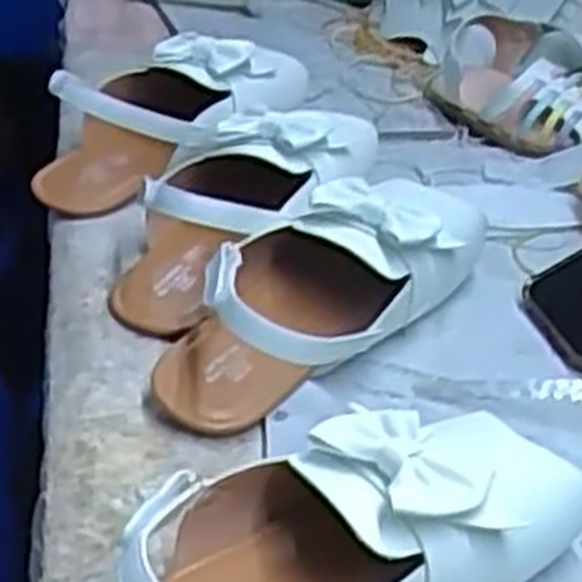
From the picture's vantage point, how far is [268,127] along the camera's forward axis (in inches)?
24.36

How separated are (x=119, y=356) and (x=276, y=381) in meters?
0.080

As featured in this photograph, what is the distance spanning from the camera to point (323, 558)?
1.413ft

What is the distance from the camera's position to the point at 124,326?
56.2 centimetres

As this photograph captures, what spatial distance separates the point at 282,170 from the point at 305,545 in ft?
0.773

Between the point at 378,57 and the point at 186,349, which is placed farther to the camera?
the point at 378,57

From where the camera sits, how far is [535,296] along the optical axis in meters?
0.593

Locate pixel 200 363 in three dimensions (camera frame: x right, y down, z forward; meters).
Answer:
(-0.043, 0.035, 0.531)

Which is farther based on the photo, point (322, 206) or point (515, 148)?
point (515, 148)

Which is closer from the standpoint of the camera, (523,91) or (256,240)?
(256,240)

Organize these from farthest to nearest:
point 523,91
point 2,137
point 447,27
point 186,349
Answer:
1. point 2,137
2. point 447,27
3. point 523,91
4. point 186,349

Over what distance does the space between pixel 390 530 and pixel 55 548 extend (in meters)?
0.140

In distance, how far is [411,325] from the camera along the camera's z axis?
1.883 feet

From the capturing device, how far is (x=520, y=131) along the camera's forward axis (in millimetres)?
730

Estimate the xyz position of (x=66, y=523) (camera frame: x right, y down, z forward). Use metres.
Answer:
(-0.091, 0.094, 0.452)

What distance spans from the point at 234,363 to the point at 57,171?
0.206 metres

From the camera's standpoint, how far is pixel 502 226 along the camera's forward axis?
66.0 cm

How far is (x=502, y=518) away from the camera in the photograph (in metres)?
0.400

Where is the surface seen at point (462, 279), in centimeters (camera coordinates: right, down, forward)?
(9.0, -0.6, 58.7)

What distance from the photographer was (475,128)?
2.479 feet

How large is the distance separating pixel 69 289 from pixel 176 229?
6.9 cm

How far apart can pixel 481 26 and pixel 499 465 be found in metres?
0.453

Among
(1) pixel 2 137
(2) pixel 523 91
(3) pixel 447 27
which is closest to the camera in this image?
(2) pixel 523 91
